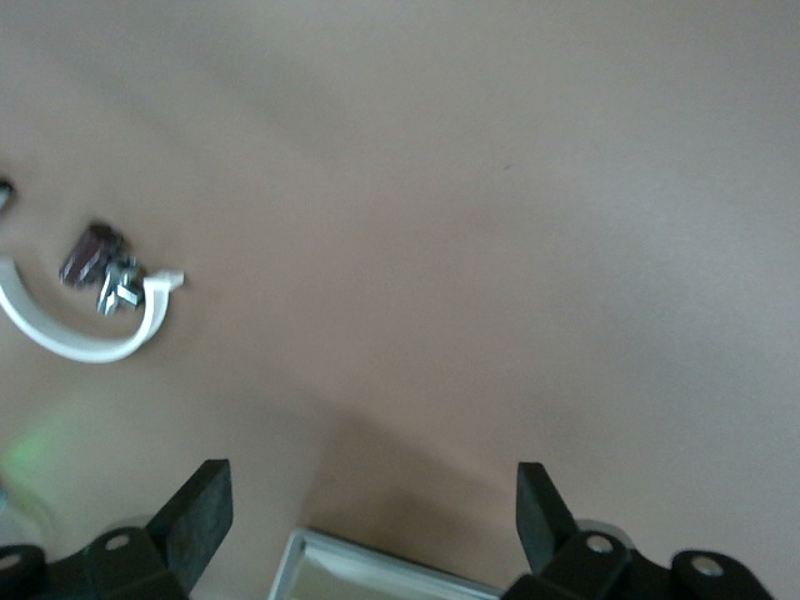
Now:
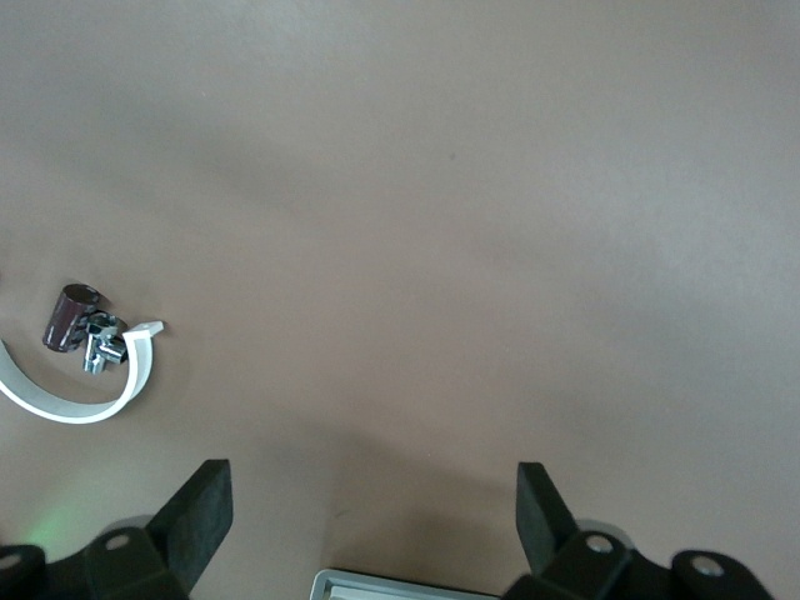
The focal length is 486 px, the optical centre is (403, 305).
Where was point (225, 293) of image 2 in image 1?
[252, 256]
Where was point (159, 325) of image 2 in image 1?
[180, 279]
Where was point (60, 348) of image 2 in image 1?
[76, 281]
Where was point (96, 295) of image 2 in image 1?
[120, 238]
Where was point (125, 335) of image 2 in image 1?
[145, 284]
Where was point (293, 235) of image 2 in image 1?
[331, 212]
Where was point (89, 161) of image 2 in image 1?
[133, 99]
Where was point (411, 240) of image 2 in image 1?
[449, 238]
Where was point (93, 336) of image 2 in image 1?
[111, 277]
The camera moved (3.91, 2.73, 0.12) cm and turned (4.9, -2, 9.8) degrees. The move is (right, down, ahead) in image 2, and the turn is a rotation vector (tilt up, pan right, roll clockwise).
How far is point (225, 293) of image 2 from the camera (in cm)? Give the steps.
In image 1: (252, 256)
Lens distortion: small
Without the rotation = (252, 256) rotated by (-4.9, 2, -9.8) degrees = (268, 322)
Shift in x = 268 − 225 = 43 px
Pixels from centre = 268 − 403 = -135 px
Depth = (focal length × move right − pixels from centre × move ahead) ÷ shift = (486 × 3.91 − (-135) × 0.12) ÷ 43 = (1900.26 − (-16.2)) ÷ 43 = 1916.46 ÷ 43 = 44.6 cm
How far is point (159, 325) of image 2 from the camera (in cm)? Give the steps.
In image 1: (180, 279)
Lens distortion: small
Without the rotation = (180, 279) rotated by (-4.9, 2, -9.8) degrees = (202, 357)
Shift in x = 202 − 159 = 43 px
Pixels from centre = 202 − 403 = -201 px
Depth = (focal length × move right − pixels from centre × move ahead) ÷ shift = (486 × 3.91 − (-201) × 0.12) ÷ 43 = (1900.26 − (-24.12)) ÷ 43 = 1924.38 ÷ 43 = 44.8 cm
